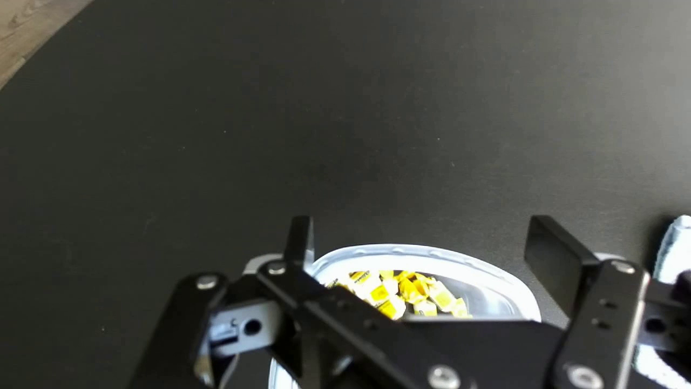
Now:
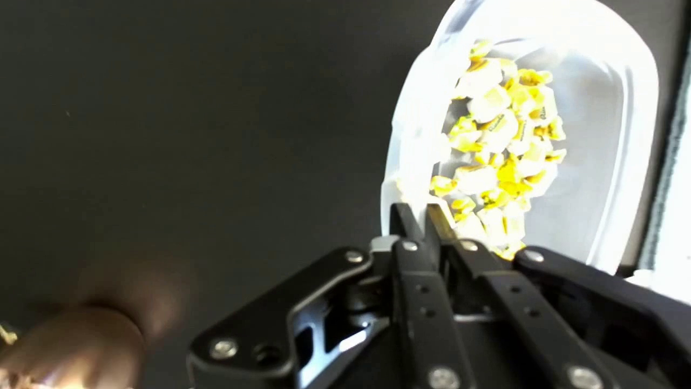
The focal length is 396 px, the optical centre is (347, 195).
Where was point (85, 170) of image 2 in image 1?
[98, 373]
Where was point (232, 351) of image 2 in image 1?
on the gripper
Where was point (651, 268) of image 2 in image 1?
out of view
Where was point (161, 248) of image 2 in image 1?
out of view
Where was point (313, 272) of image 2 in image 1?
on the gripper
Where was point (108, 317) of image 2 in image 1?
out of view
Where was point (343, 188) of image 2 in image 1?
out of view
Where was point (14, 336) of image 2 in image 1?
out of view
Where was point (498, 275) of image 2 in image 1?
on the gripper
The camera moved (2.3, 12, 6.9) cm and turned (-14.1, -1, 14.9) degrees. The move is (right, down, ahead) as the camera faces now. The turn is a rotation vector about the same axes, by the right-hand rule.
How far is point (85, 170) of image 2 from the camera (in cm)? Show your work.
Same point in image 1: (98, 373)
Lens distortion: small
With the camera's turn undone = (98, 373) rotated by (14.1, 1, -14.9) degrees = (166, 315)
Parallax in y = 315 - 170 = 145 px
Pixels from centre = 315 - 195 = 120 px
Depth = (focal length * move down - pixels from centre * move ahead) / parallax = (396 * 12 - 120 * 6.9) / 145 = (4752 - 828) / 145 = 3924 / 145 = 27.1 cm
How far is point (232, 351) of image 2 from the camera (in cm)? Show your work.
Same point in image 1: it moves with the camera, so can't triangulate
Estimated depth ≈ 8.4 cm
